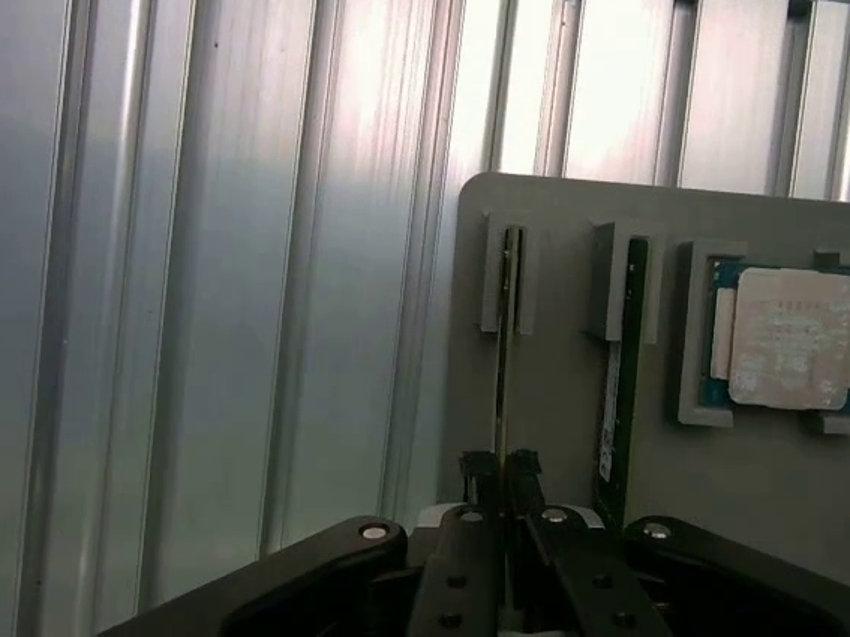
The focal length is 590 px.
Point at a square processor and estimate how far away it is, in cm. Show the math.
Position in the image: (790, 325)
Edges: (782, 408), (795, 269)
Span in pixels = √((795 − 782)² + (408 − 269)²) = 140 px
Actual span ≈ 4.3 cm
Distance from the camera = focal length × actual span / span in pixels = 590 × 4.3 / 140 = 18.1 cm
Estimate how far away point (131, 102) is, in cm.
19.6
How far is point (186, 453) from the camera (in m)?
0.200
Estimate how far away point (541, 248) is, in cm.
19.2
